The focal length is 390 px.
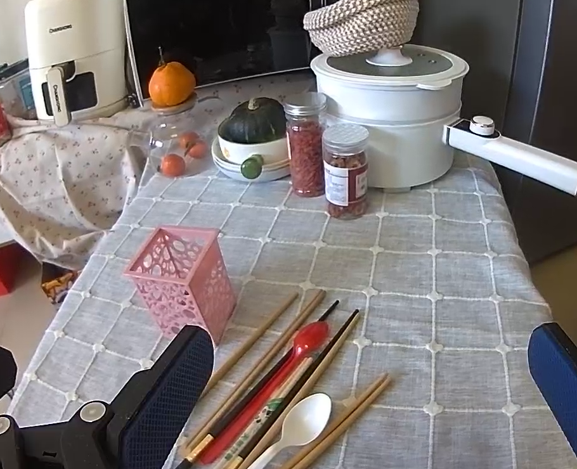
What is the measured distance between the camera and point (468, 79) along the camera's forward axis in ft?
2.182

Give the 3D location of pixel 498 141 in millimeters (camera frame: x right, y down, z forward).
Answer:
(273, -123, 450)

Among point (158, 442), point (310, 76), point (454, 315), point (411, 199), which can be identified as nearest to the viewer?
point (158, 442)

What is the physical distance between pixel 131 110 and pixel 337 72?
479 mm

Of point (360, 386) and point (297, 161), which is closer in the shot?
point (360, 386)

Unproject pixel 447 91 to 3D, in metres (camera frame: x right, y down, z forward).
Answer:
(0.206, -0.192, 0.465)

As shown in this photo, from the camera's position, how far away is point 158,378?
87 millimetres

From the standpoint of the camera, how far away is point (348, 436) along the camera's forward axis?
0.299m

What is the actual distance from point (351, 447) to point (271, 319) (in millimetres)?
163

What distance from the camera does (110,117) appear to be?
0.740 m

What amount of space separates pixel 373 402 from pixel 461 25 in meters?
0.692

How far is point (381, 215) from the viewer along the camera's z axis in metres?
0.527

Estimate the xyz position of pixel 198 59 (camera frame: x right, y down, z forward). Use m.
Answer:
(-0.182, -0.320, 0.667)

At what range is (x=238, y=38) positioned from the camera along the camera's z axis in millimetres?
662

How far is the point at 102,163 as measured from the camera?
725 mm

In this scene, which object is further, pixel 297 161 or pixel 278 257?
pixel 297 161

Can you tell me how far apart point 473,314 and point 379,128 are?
0.883 feet

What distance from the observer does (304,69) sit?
726mm

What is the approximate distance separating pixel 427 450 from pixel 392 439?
3.1 centimetres

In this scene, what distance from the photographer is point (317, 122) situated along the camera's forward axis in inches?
20.24

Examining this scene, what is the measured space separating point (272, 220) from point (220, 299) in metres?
0.178

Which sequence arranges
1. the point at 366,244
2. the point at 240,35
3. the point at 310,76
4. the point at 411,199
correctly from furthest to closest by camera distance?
the point at 310,76 > the point at 240,35 > the point at 411,199 > the point at 366,244

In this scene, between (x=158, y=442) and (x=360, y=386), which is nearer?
(x=158, y=442)
